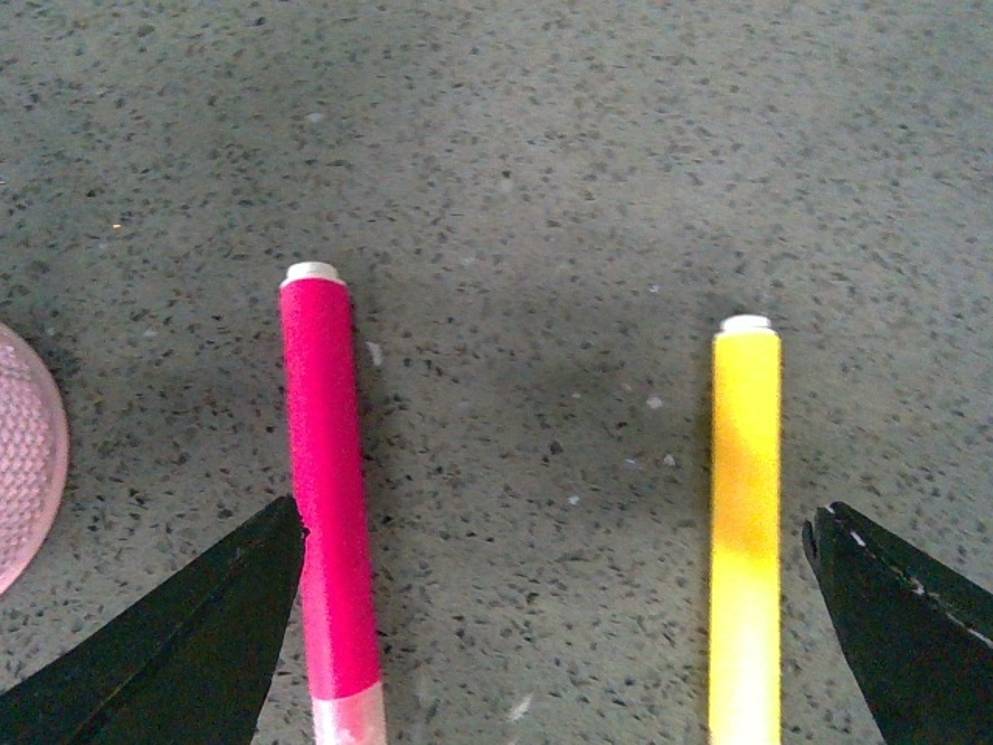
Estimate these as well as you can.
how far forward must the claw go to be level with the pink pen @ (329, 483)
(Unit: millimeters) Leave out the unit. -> 33
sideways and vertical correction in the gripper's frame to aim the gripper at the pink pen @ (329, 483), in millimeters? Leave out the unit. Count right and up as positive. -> [-46, -20]
